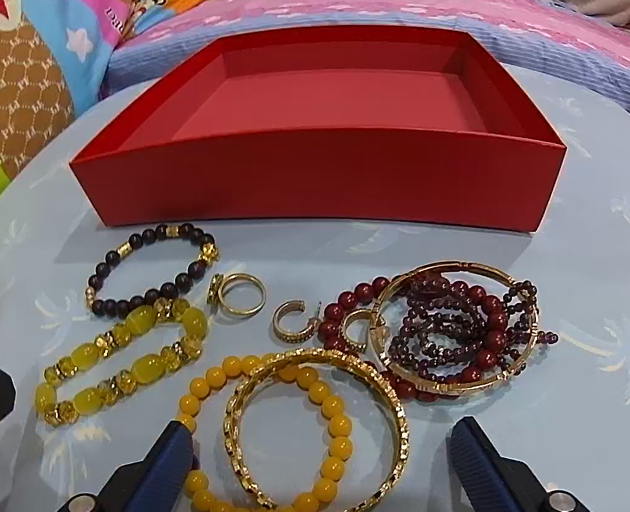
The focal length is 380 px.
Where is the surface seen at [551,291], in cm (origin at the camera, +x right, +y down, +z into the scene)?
(10.4, 1.1, 14.5)

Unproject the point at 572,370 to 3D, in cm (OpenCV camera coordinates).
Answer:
(10.0, 4.0, 11.8)

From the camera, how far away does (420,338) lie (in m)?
0.13

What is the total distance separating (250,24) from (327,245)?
0.41m

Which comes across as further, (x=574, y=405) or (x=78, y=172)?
(x=78, y=172)

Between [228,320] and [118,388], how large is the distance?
53 mm

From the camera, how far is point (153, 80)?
436 mm

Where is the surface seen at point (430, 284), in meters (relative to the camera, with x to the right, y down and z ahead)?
(0.045, 0.010, 0.144)

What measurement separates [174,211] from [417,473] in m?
0.17

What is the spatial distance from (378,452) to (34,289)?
209mm

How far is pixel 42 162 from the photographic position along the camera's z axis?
1.050ft

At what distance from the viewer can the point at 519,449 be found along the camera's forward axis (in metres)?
0.10

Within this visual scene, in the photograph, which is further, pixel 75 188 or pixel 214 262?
pixel 75 188

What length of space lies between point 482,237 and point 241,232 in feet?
0.38

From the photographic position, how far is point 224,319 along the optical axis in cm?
15.2

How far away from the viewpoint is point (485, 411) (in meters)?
0.11

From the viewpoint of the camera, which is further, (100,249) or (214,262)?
(100,249)

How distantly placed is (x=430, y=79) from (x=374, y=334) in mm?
281

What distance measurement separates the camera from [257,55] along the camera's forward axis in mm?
345

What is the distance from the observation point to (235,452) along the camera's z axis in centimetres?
10.6

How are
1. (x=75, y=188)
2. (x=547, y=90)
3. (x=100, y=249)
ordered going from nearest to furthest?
1. (x=100, y=249)
2. (x=75, y=188)
3. (x=547, y=90)

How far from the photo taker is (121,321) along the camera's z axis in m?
0.16

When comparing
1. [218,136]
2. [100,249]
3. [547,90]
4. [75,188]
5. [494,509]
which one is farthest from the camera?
[547,90]
